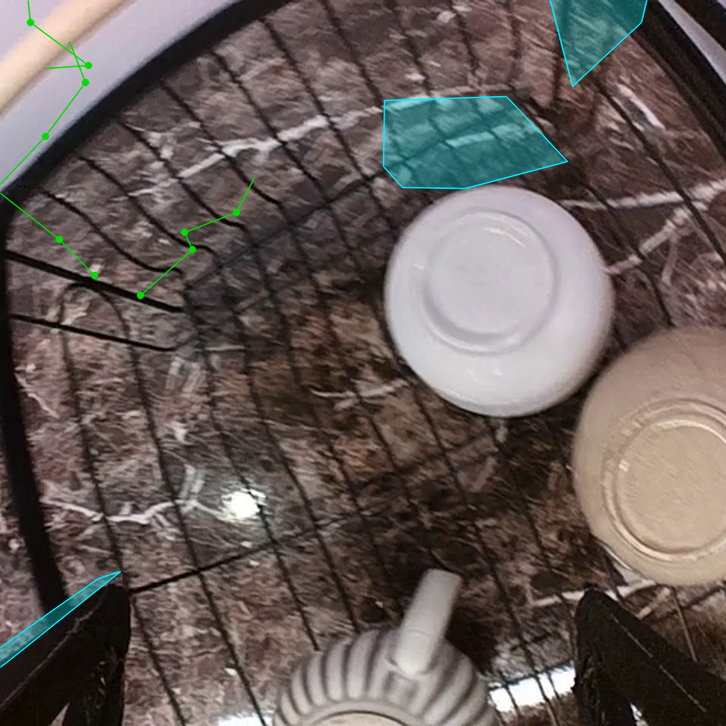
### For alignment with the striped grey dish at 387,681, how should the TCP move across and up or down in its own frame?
right by 0.014 meters, down by 0.099 meters

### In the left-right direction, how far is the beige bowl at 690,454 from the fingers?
right by 0.116 meters

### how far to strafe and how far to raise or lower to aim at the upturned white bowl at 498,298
right by 0.058 meters, up by 0.025 meters

